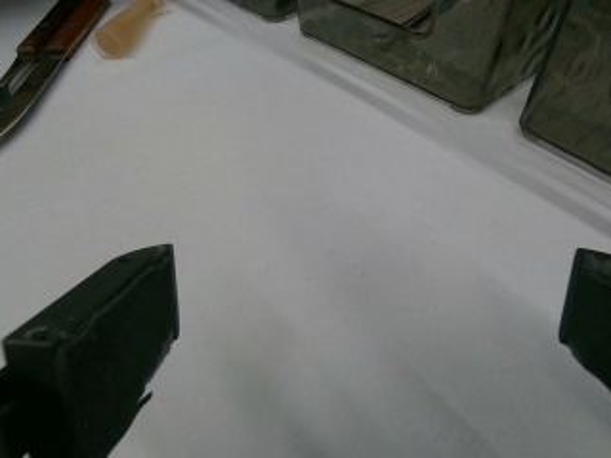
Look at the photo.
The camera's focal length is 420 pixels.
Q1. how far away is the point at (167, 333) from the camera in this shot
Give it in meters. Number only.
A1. 0.086

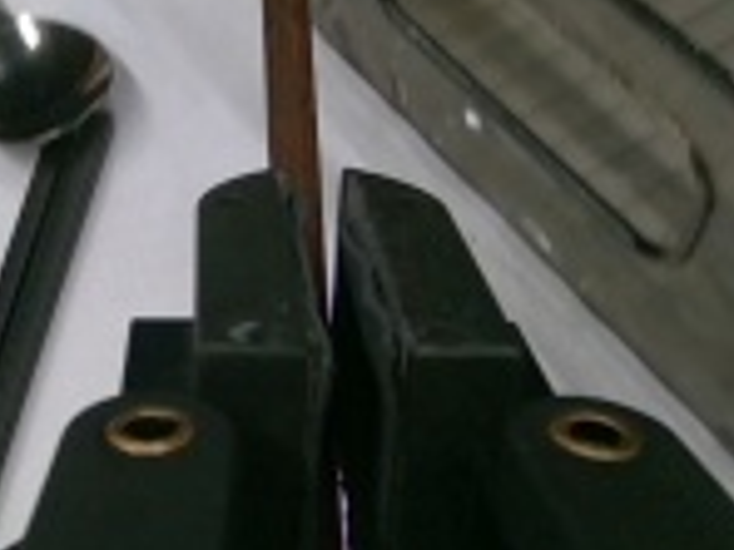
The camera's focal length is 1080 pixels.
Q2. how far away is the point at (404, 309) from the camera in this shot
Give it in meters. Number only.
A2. 0.079

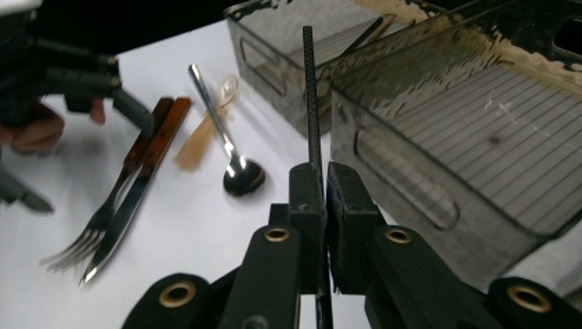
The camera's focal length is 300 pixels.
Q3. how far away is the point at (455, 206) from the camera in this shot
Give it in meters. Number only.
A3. 0.161

